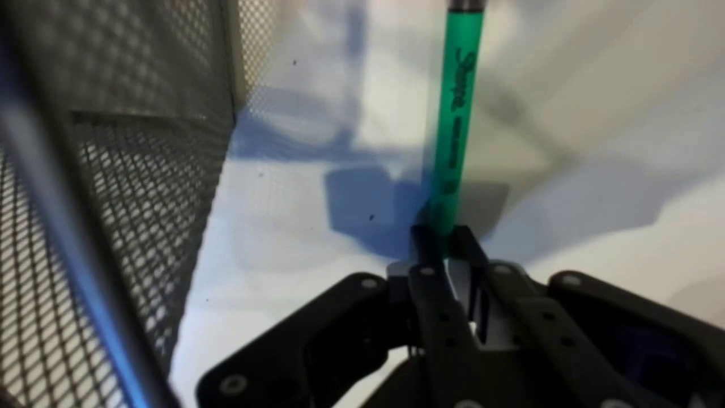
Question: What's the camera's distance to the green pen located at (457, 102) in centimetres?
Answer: It's 12.3 cm away.

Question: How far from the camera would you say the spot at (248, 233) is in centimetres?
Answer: About 17.2 cm.

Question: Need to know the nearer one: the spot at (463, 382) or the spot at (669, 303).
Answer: Looks like the spot at (463, 382).

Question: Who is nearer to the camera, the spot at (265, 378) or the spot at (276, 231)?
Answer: The spot at (265, 378) is nearer.

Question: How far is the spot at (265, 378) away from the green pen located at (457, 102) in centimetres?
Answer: 9.0 cm

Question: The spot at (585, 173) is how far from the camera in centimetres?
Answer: Roughly 15.9 cm.

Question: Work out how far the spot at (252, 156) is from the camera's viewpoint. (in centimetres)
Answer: 15.4 cm or so.

